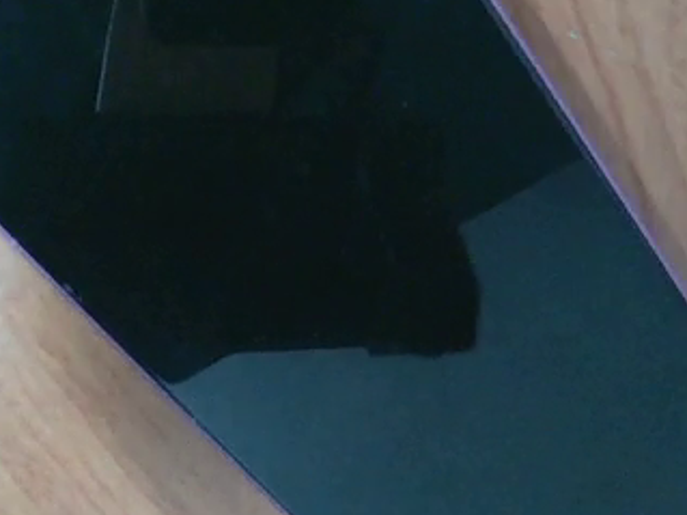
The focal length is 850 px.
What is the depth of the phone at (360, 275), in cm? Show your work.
Actual size ≈ 6.9 cm
Opposite edges: (201, 423), (554, 96)
Size in pixels = √((554 - 201)² + (423 - 96)²) = 481 px
Depth = focal length × actual size / size in pixels = 850 × 6.9 / 481 = 12.2 cm
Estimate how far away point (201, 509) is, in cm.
14.5
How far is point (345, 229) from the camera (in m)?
0.120
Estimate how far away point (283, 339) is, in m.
0.125
